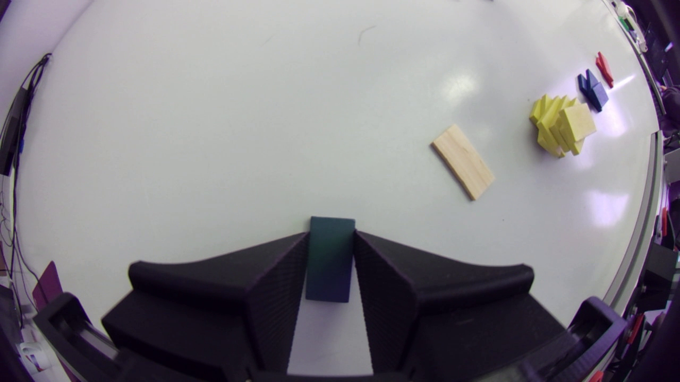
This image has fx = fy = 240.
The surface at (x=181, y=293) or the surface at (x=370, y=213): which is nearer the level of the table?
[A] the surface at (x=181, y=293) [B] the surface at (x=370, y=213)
[B]
